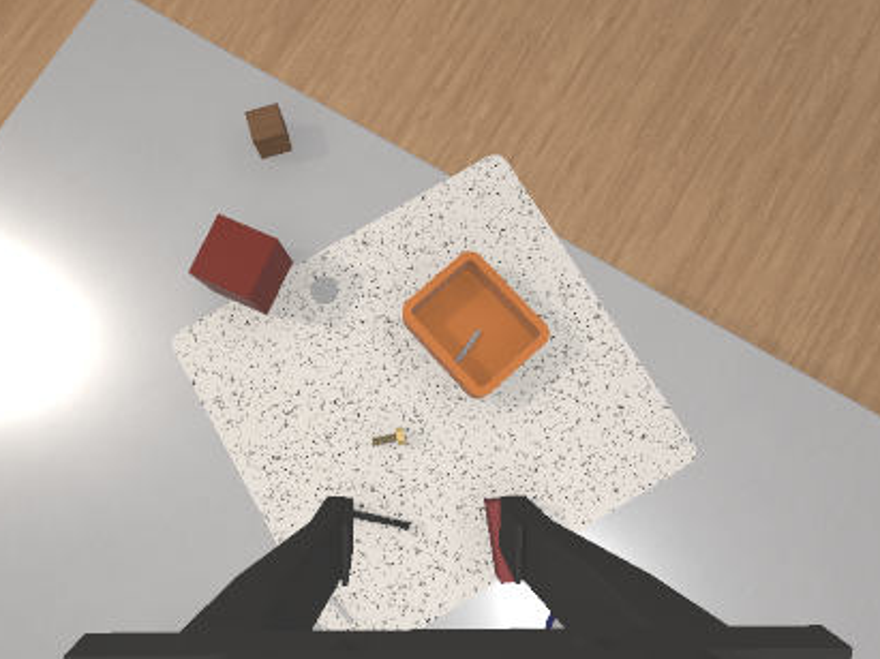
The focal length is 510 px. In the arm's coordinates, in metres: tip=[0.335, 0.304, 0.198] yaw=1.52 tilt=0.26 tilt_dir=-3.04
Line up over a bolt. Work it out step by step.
Bolt: pixel (390, 437)
Where the gripper would land: (415, 468)
Offset right in the image ≈ -0.019 m
Offset up in the image ≈ 0.024 m
Image right, in the arm's axes = (cos(yaw), sin(yaw)) = (cos(1.52), sin(1.52)) = (0.051, 0.999)
Image up, in the arm's axes = (-sin(yaw), cos(yaw)) = (-0.999, 0.051)
Move = offset right × image right + offset up × image up = -0.019 × (0.051, 0.999) + 0.024 × (-0.999, 0.051) = (-0.025, -0.018) m
New position = tip + move = (0.335, 0.304) + (-0.025, -0.018) = (0.310, 0.286) m
Distance to move = √((-0.025)² + (-0.018)²) = 0.031 m
Already lined up (within 0.02 m)? 0.031 ≥ 0.02, so no
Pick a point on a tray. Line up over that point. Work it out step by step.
Tray: pixel (469, 313)
Where the gripper would land: (415, 468)
Offset right in the image ≈ 0.047 m
Offset up in the image ≈ 0.125 m
Image right, in the arm's axes = (cos(yaw), sin(yaw)) = (cos(1.52), sin(1.52)) = (0.051, 0.999)
Image up, in the arm's axes = (-sin(yaw), cos(yaw)) = (-0.999, 0.051)
Move = offset right × image right + offset up × image up = 0.047 × (0.051, 0.999) + 0.125 × (-0.999, 0.051) = (-0.122, 0.053) m
New position = tip + move = (0.335, 0.304) + (-0.122, 0.053) = (0.213, 0.357) m
Distance to move = √((-0.122)² + 0.053²) = 0.133 m
Already lined up (within 0.02 m)? 0.133 ≥ 0.02, so no
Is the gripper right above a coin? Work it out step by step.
Coin: pixel (324, 289)
Where the gripper would land: (415, 468)
Offset right in the image ≈ -0.074 m
Offset up in the image ≈ 0.147 m
Image right, in the arm's axes = (cos(yaw), sin(yaw)) = (cos(1.52), sin(1.52)) = (0.051, 0.999)
Image up, in the arm's axes = (-sin(yaw), cos(yaw)) = (-0.999, 0.051)
Move = offset right × image right + offset up × image up = -0.074 × (0.051, 0.999) + 0.147 × (-0.999, 0.051) = (-0.151, -0.066) m
New position = tip + move = (0.335, 0.304) + (-0.151, -0.066) = (0.184, 0.238) m
Distance to move = √((-0.151)² + (-0.066)²) = 0.165 m
Lined up (within 0.02 m)? 0.165 ≥ 0.02, so no
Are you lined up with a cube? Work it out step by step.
Cube: pixel (243, 264)
Where the gripper would land: (415, 468)
Offset right in the image ≈ -0.127 m
Offset up in the image ≈ 0.153 m
Image right, in the arm's axes = (cos(yaw), sin(yaw)) = (cos(1.52), sin(1.52)) = (0.051, 0.999)
Image up, in the arm's axes = (-sin(yaw), cos(yaw)) = (-0.999, 0.051)
Move = offset right × image right + offset up × image up = -0.127 × (0.051, 0.999) + 0.153 × (-0.999, 0.051) = (-0.159, -0.119) m
New position = tip + move = (0.335, 0.304) + (-0.159, -0.119) = (0.176, 0.185) m
Distance to move = √((-0.159)² + (-0.119)²) = 0.199 m
Lined up (within 0.02 m)? 0.199 ≥ 0.02, so no
